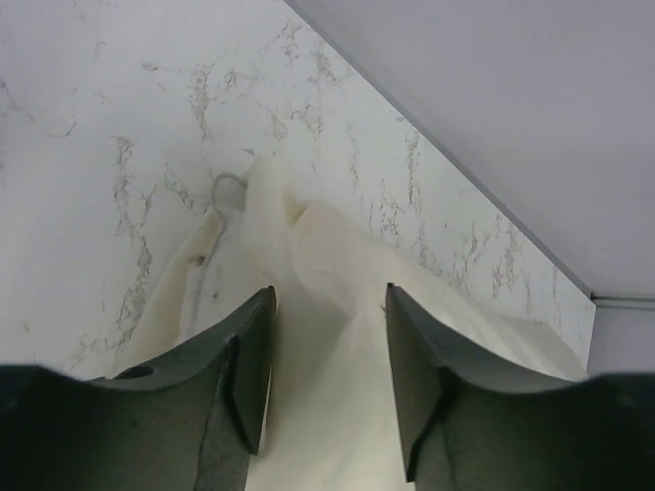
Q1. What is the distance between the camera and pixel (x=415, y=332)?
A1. 0.101 m

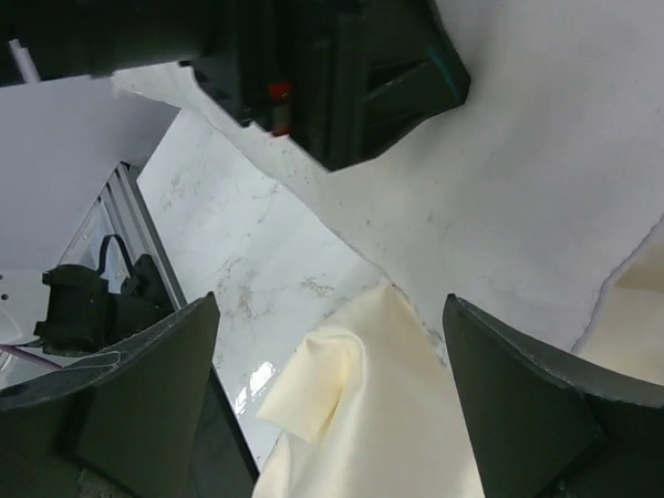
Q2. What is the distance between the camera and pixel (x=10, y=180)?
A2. 0.643 m

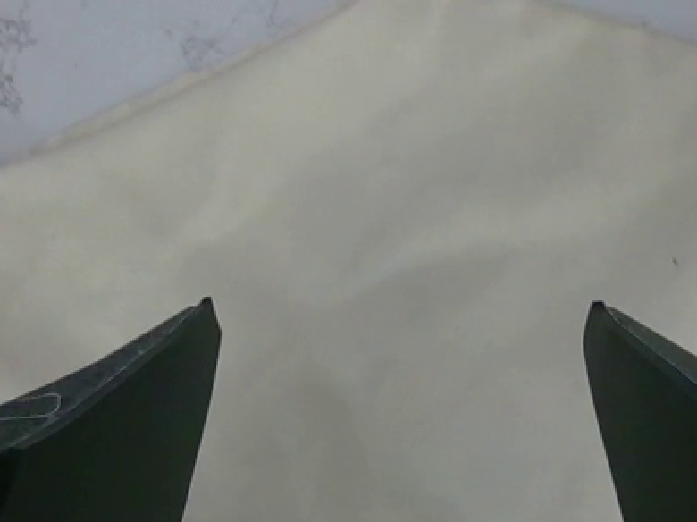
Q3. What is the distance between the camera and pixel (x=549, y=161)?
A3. 0.317 m

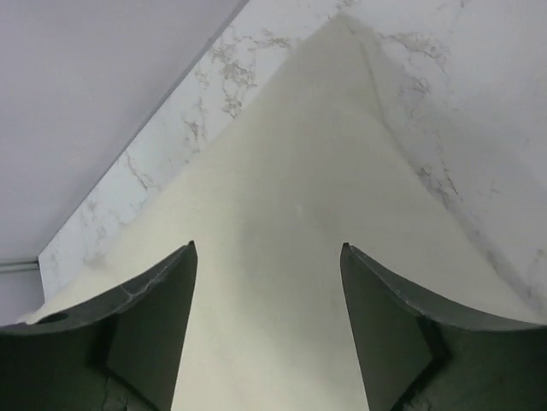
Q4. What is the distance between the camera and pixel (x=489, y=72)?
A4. 0.265 m

